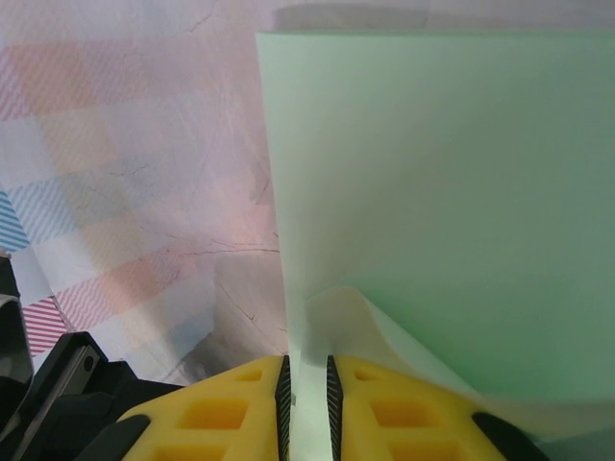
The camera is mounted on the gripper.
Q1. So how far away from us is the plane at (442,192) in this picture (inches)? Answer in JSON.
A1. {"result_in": 2.1}

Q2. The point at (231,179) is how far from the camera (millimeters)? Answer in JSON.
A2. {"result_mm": 94}

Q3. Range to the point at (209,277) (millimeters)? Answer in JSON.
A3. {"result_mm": 127}

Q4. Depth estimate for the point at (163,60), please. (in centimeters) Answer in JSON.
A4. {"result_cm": 9.5}

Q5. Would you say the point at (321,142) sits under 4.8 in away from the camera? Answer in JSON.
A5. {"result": true}

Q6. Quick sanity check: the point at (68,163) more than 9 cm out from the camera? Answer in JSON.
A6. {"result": true}

